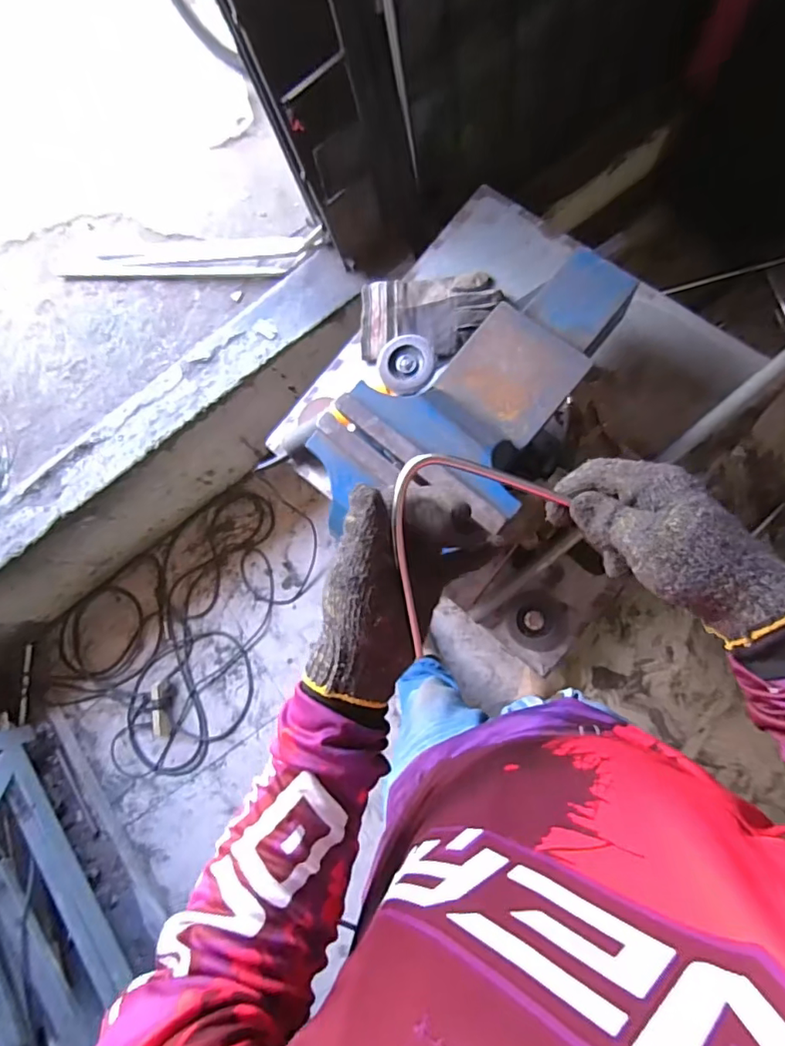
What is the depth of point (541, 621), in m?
0.804
